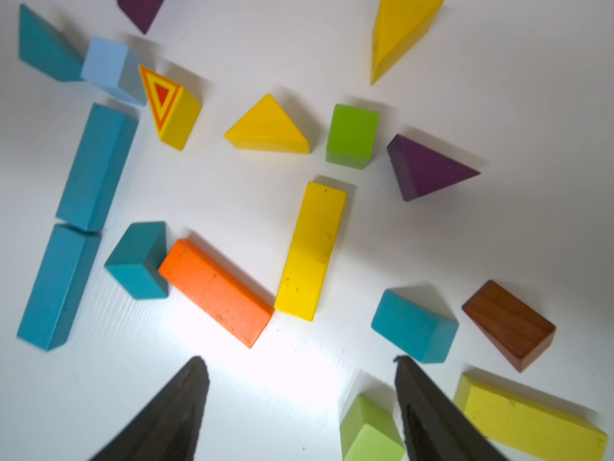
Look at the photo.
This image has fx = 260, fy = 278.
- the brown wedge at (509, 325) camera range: 0.180 m
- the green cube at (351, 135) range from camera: 0.175 m
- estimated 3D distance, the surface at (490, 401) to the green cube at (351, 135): 0.197 m
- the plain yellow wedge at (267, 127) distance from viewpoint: 0.176 m
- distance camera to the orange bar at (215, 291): 0.193 m
